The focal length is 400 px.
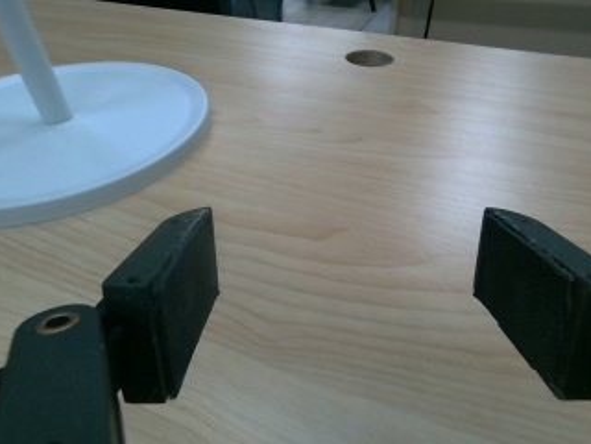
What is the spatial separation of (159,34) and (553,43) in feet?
4.42

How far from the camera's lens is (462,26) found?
1.35 metres

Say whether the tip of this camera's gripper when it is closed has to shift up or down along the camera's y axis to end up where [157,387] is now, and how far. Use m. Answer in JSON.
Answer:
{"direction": "down", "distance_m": 0.023}

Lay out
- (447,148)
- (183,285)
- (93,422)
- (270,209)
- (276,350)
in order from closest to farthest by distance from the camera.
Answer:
(93,422), (183,285), (276,350), (270,209), (447,148)

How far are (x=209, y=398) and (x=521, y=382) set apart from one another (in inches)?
4.62

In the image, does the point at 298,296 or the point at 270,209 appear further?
the point at 270,209

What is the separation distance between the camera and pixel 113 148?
263mm

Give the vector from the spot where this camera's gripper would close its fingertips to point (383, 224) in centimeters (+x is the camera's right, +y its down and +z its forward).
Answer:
(3.1, -0.5, 10.4)

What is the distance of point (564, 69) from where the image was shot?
38.0 centimetres

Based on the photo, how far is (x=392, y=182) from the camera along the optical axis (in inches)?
9.63

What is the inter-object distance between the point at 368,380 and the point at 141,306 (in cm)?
10.7

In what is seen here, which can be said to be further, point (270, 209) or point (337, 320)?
point (270, 209)

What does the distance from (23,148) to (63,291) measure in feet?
0.42

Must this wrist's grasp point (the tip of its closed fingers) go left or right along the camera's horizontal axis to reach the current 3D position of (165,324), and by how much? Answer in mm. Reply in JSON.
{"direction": "left", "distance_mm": 40}

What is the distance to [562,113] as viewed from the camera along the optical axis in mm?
308

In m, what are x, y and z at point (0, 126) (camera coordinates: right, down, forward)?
(-0.202, -0.066, 0.289)

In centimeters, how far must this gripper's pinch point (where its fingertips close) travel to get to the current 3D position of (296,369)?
6.8

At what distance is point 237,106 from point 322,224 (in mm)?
159

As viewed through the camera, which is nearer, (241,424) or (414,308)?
(241,424)

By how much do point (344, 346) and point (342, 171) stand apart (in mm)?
125

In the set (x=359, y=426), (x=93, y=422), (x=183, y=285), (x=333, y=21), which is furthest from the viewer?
(x=333, y=21)

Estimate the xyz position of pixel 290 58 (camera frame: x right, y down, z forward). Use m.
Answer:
(-0.004, -0.167, 0.409)

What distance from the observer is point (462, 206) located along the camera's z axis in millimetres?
225

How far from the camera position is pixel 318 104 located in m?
0.33

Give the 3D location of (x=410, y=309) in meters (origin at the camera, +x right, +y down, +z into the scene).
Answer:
(0.051, 0.039, 0.173)

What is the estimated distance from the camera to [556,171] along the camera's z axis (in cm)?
24.9

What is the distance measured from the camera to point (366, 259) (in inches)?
7.72
